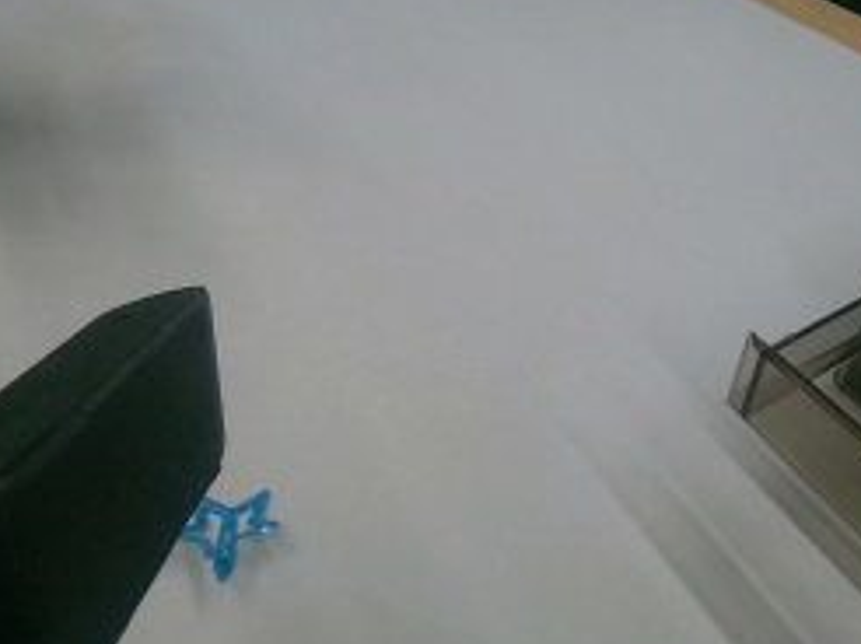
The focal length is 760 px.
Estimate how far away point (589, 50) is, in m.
0.46
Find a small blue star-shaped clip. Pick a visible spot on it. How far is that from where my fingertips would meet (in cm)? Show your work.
Where the fingertips would meet: at (534, 327), depth ≈ 11.2 cm
Small blue star-shaped clip: at (246, 523), depth ≈ 21.6 cm
Forward = object depth - fingertip depth = 21.6 - 11.2 = 10.4 cm
Right of the fingertips ≈ -7.3 cm
Down from the fingertips ≈ 6.3 cm
Straight-line distance = √(forward² + right² + down²) = √(10.4² + (-7.3)² + 6.3²) = 14.2 cm
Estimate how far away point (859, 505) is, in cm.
18.4
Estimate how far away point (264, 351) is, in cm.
26.6
